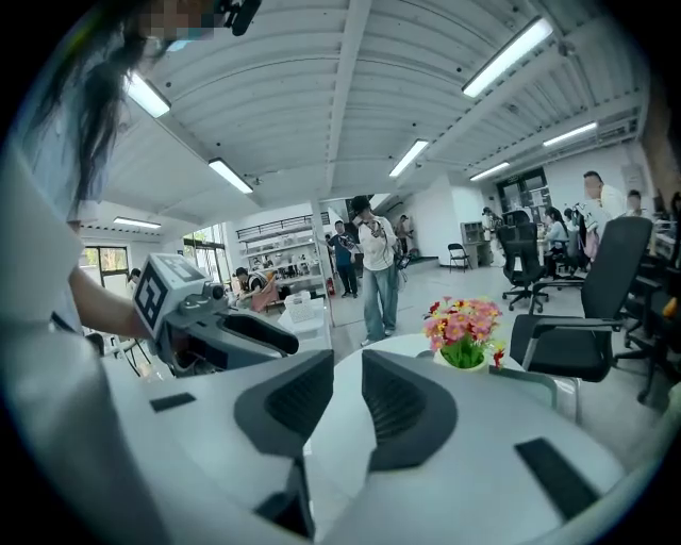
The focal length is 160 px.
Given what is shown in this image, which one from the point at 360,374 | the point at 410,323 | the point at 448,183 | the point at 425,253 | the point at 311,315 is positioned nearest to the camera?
the point at 360,374

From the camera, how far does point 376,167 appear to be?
3.204 m

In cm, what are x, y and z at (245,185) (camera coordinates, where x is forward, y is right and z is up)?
(231.8, -174.8, 146.2)

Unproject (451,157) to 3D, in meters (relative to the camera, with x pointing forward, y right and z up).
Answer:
(2.935, 2.497, 2.694)

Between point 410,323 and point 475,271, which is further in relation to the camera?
point 475,271

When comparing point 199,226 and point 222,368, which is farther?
point 199,226

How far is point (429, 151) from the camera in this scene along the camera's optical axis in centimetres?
267.0

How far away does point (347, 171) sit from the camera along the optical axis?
323.5 centimetres

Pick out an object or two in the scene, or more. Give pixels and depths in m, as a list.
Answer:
- flower (464, 330): 0.217 m

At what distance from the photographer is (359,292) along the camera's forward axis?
3857 mm

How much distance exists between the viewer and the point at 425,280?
3689 mm

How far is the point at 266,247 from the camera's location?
3.768 m

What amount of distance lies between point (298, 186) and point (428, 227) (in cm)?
400.8

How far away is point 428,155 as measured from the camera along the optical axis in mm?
2760

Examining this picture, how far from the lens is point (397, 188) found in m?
4.225

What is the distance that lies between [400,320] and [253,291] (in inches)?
102.69

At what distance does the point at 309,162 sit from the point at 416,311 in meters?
3.212

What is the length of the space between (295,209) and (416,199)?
3.892 meters
